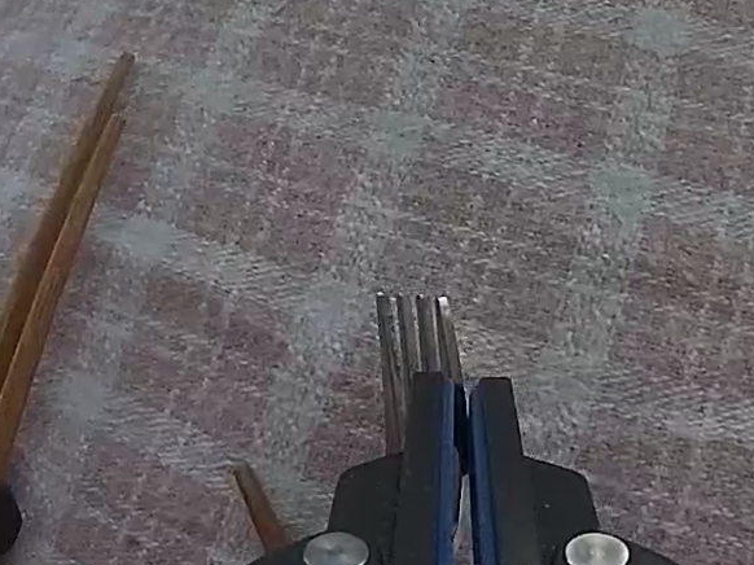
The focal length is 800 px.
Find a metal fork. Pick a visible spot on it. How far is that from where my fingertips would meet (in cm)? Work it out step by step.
Where the fingertips would meet: at (452, 408), depth ≈ 12.9 cm
Metal fork: at (420, 341), depth ≈ 14.7 cm
Ahead = object depth - fingertip depth = 14.7 - 12.9 = 1.8 cm
Right of the fingertips ≈ -0.6 cm
Down from the fingertips ≈ -0.8 cm
Total distance = √(ahead² + right² + down²) = √(1.8² + (-0.6)² + (-0.8)²) = 2.1 cm
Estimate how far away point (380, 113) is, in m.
0.173
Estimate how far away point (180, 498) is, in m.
0.148
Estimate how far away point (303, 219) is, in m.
0.167
